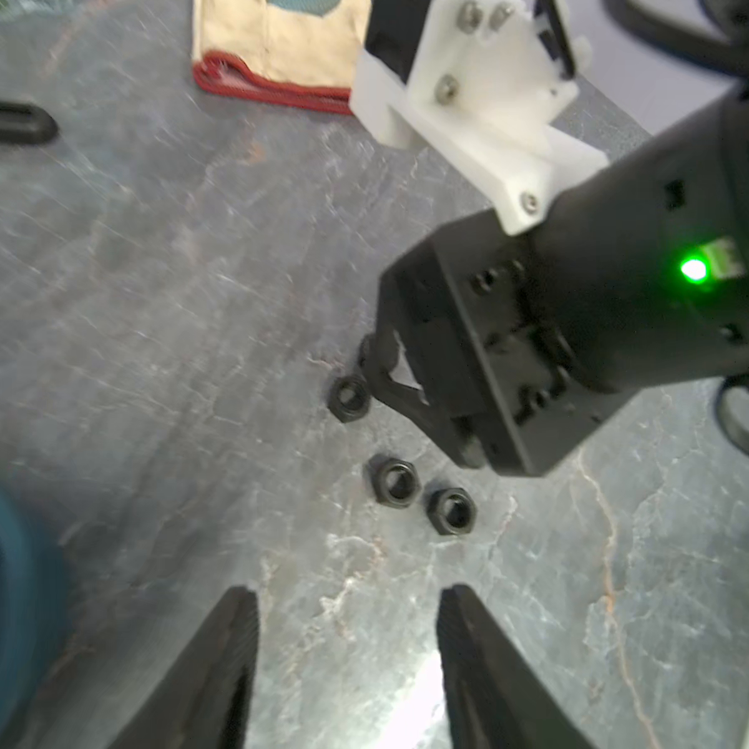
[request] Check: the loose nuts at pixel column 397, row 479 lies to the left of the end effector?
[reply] no
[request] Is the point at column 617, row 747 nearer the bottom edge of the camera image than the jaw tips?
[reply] yes
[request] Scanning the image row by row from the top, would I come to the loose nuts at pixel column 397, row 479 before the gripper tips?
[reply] yes
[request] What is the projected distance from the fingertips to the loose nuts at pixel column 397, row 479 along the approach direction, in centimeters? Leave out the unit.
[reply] 10.5
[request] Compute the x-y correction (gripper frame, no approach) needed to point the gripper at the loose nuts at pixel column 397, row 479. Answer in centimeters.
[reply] right by 2.9, then down by 5.5
